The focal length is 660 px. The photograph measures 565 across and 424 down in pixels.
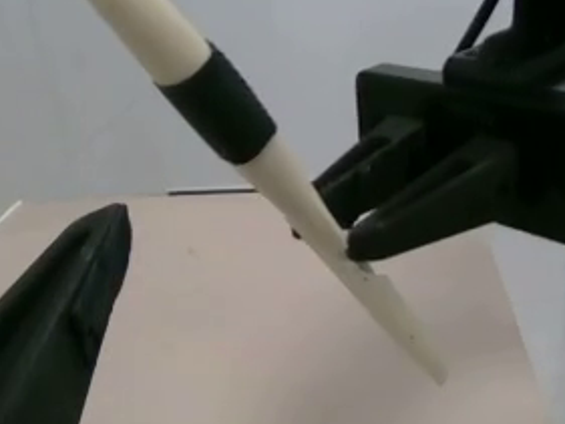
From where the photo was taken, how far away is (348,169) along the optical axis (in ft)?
0.826

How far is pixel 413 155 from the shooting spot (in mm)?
263

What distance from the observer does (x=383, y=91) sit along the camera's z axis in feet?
0.922

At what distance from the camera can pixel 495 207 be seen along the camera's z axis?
0.233 metres

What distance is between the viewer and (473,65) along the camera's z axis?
0.254 m

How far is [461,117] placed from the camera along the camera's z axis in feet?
0.832

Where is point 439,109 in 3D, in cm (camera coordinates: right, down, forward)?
(6.3, -4.0, 26.1)

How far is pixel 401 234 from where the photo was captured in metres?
0.214

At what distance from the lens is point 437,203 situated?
219 mm

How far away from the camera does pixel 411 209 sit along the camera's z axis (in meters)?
0.216
